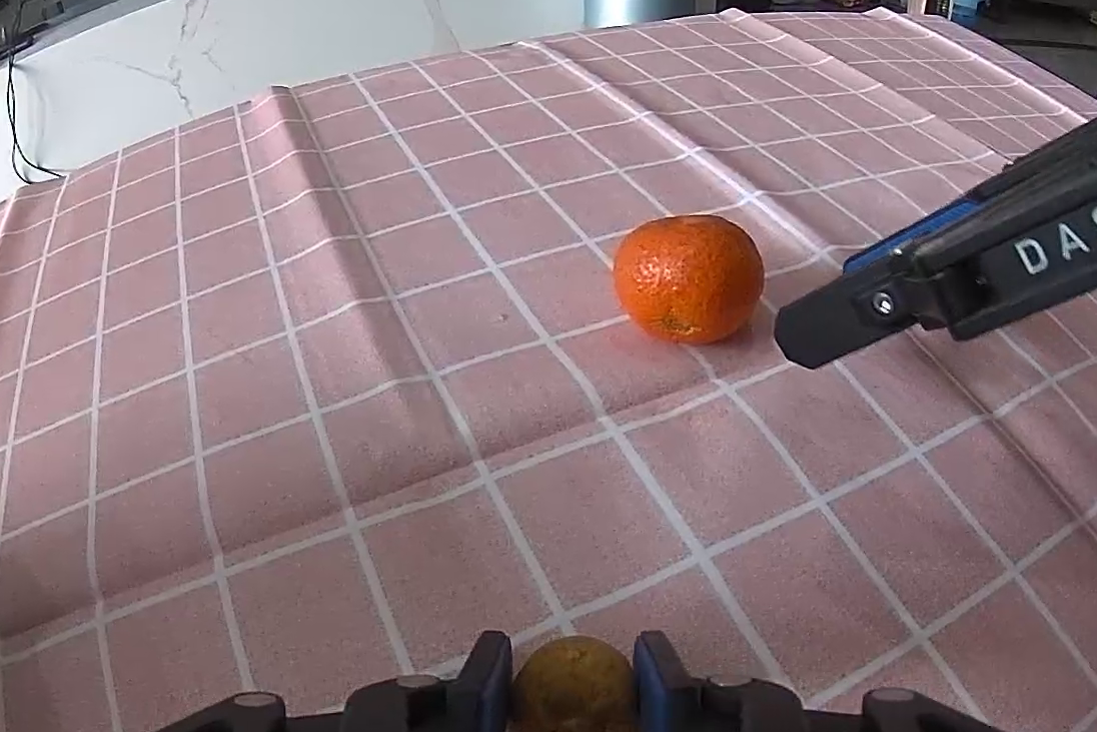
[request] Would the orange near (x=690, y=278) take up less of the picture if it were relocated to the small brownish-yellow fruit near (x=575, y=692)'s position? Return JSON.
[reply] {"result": "no"}
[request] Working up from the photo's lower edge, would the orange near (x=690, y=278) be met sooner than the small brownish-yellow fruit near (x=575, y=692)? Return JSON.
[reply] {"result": "no"}
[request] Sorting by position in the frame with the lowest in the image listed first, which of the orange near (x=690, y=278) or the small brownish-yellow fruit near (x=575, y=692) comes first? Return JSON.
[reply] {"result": "the small brownish-yellow fruit"}
